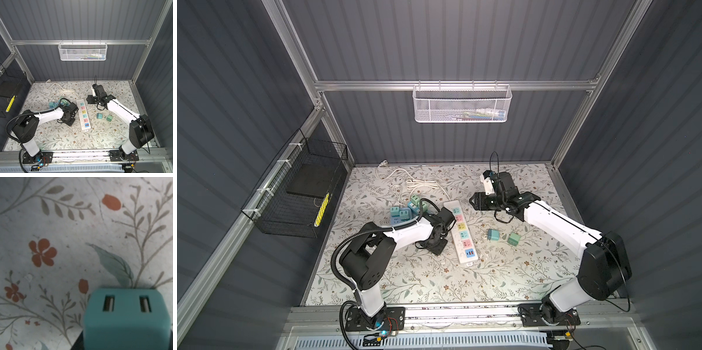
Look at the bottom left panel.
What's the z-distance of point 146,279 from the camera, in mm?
Estimated at 80 millimeters.
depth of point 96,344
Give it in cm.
The depth is 7.1 centimeters.
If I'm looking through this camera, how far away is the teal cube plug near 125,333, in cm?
About 6.6 centimeters from the camera.
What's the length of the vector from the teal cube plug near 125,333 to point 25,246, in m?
About 0.069 meters, straight-line.
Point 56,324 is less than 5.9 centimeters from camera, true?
No.
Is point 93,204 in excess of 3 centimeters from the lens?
Yes.
